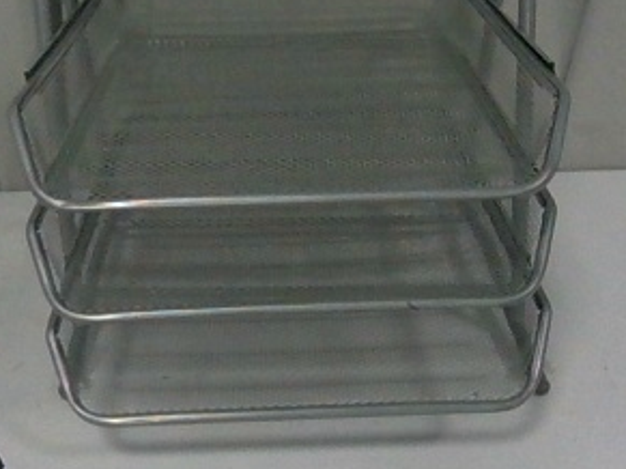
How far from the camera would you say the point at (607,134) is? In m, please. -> 0.753
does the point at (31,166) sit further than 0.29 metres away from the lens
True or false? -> true
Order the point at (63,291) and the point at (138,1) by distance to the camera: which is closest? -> point at (63,291)
